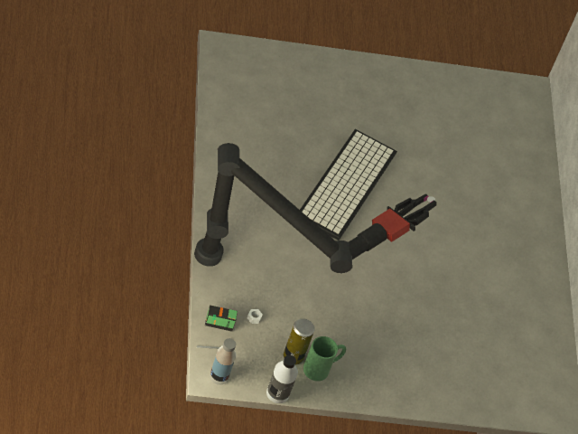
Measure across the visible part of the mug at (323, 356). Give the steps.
Physical span ≈ 11.1 cm
Edges: (311, 379), (332, 340)
Apparent span = sqrt((332 - 311)^2 + (379 - 340)^2) = 44 px
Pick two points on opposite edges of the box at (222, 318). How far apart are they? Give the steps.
Physical span ≈ 6.9 cm
Edges: (207, 315), (234, 321)
Apparent span = sqrt((234 - 207)^2 + (321 - 315)^2) = 28 px
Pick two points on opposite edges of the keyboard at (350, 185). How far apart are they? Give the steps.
Physical span ≈ 13.0 cm
Edges: (327, 169), (367, 196)
Apparent span = sqrt((367 - 327)^2 + (196 - 169)^2) = 48 px
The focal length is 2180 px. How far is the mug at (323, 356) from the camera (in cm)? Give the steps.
Distance from the camera = focal length * physical span / apparent span = 2180 * 11.1 / 44 = 550.0 cm
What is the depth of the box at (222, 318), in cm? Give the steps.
Distance from the camera = focal length * physical span / apparent span = 2180 * 6.9 / 28 = 537.2 cm
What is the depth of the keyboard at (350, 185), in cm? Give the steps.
Distance from the camera = focal length * physical span / apparent span = 2180 * 13.0 / 48 = 590.4 cm
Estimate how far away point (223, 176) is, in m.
5.250
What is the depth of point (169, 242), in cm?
666.4
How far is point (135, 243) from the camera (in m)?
6.636
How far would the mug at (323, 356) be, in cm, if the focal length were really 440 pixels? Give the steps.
Distance from the camera = focal length * physical span / apparent span = 440 * 11.1 / 44 = 111.0 cm
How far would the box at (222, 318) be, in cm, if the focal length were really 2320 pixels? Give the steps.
Distance from the camera = focal length * physical span / apparent span = 2320 * 6.9 / 28 = 571.7 cm
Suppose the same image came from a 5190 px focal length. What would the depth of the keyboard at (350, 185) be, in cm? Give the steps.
Distance from the camera = focal length * physical span / apparent span = 5190 * 13.0 / 48 = 1405.6 cm
